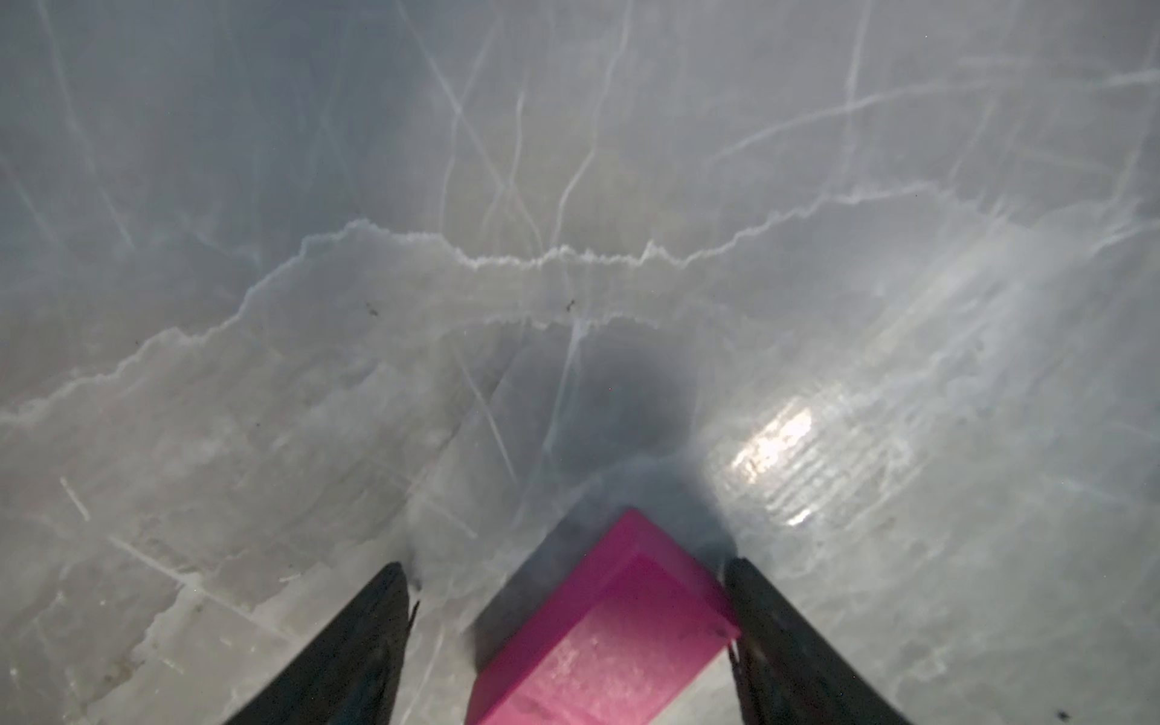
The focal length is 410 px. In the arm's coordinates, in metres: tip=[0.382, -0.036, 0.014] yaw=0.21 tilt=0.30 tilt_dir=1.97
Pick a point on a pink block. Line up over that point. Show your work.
Pink block: at (603, 641)
Spot straight below the gripper: (570, 585)
Gap right in the image ≈ 0.008 m
Gap up in the image ≈ -0.006 m
Image right, in the arm's axes = (cos(yaw), sin(yaw)) = (cos(0.21), sin(0.21)) = (0.978, 0.208)
Image up, in the arm's axes = (-sin(yaw), cos(yaw)) = (-0.208, 0.978)
Move = gap right × image right + gap up × image up = 0.008 × (0.978, 0.208) + (-0.006) × (-0.208, 0.978) = (0.009, -0.004) m
Target = tip + move = (0.382, -0.036) + (0.009, -0.004) = (0.391, -0.040) m
Length of the move = √(0.009² + (-0.004)²) = 0.010 m
Lined up already (within 0.02 m)? 0.010 < 0.02, so yes
